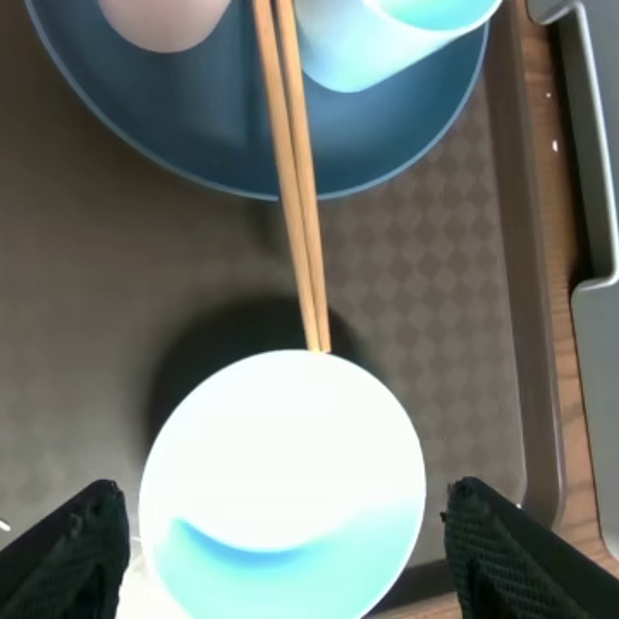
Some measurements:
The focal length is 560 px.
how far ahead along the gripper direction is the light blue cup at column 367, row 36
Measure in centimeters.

~17.4 centimeters.

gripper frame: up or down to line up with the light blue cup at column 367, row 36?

Up.

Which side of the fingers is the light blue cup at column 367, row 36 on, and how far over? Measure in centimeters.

Right: 3.4 centimeters.

